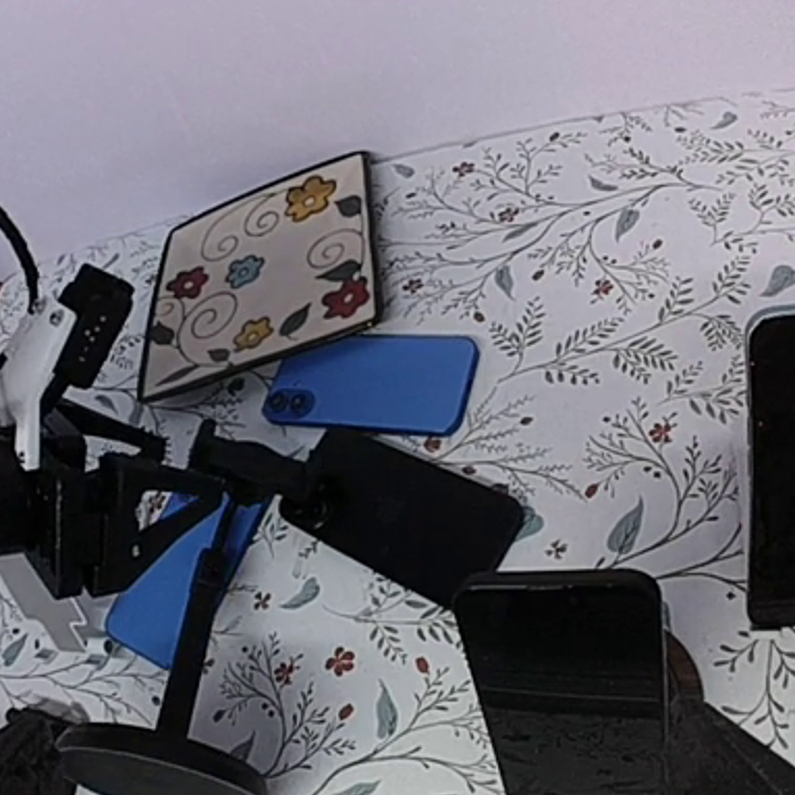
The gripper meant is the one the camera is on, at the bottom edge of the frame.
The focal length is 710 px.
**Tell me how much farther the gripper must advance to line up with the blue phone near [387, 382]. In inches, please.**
14.1 inches from the fingertips.

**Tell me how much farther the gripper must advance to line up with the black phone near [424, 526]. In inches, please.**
10.4 inches from the fingertips.

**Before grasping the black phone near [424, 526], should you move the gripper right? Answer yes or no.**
Yes

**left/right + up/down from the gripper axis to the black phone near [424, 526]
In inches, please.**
The gripper should go 1.5 inches right and 5.7 inches down.

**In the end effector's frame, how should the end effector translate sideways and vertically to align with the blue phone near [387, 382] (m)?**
The sideways and vertical offset from the gripper's axis to the blue phone near [387, 382] is 0.020 meters right and 0.098 meters down.

